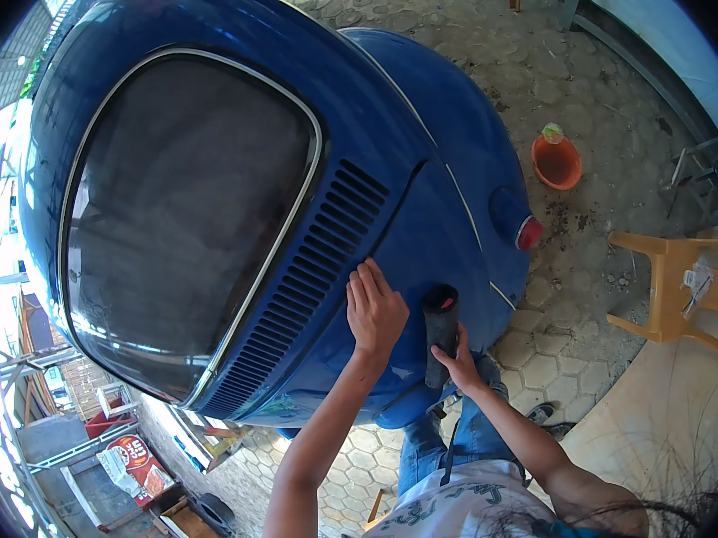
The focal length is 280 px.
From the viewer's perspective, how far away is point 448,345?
503 mm

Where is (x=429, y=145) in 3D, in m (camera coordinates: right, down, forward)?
(0.135, -0.239, 0.481)

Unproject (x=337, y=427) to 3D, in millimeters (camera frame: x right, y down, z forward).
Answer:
(-29, 215, 330)

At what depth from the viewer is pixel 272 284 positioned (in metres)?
0.371

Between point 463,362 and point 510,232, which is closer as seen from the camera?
point 463,362

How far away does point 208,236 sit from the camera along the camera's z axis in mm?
386

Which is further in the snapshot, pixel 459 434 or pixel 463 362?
pixel 459 434

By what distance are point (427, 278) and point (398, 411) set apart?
39.9 cm

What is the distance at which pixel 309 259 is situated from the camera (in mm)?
377

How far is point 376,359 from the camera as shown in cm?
38.5

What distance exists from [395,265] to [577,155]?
108.5cm

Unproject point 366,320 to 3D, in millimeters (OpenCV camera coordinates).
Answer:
(10, 72, 377)

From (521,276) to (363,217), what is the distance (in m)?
0.733

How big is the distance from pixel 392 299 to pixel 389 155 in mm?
223

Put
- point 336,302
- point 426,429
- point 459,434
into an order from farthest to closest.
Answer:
point 426,429, point 459,434, point 336,302

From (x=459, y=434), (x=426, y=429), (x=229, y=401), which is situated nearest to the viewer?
(x=229, y=401)

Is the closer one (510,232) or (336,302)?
(336,302)

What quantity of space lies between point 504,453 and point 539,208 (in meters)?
1.051

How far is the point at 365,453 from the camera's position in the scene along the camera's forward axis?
1471 millimetres

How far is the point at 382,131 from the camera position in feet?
1.316

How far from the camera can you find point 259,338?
40.3cm

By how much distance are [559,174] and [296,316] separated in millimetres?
1160

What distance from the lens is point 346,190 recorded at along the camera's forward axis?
1.220 feet
